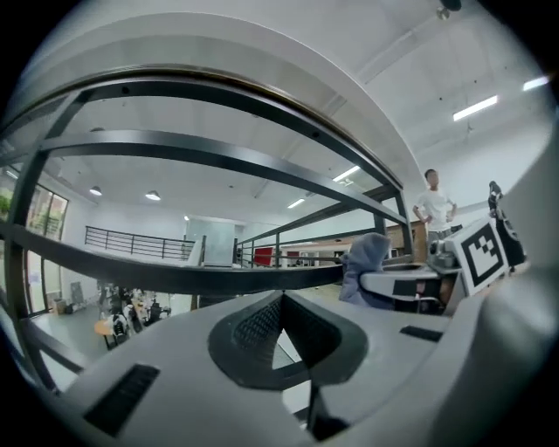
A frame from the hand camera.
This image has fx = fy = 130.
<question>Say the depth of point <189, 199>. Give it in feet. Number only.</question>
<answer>18</answer>
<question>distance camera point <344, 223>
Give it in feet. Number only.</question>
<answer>17</answer>
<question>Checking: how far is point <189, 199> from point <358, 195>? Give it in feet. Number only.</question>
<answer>23</answer>
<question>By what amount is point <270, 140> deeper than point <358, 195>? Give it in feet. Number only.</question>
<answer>10</answer>
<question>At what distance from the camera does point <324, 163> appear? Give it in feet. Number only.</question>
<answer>13</answer>
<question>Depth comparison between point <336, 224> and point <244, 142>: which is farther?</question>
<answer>point <336, 224></answer>
